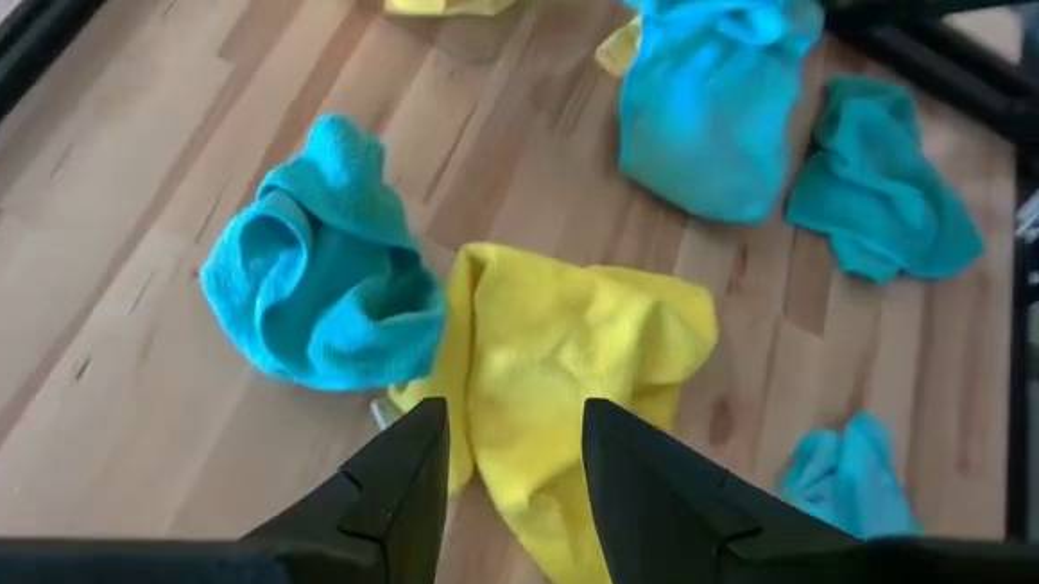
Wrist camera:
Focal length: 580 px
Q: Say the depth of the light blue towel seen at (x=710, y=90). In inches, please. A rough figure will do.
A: 16in
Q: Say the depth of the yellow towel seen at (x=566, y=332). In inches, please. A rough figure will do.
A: 13in
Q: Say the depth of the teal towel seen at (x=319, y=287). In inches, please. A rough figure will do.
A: 11in
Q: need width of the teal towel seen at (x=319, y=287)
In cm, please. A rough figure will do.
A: 11cm
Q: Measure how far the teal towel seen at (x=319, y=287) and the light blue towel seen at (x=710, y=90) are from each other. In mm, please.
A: 319mm
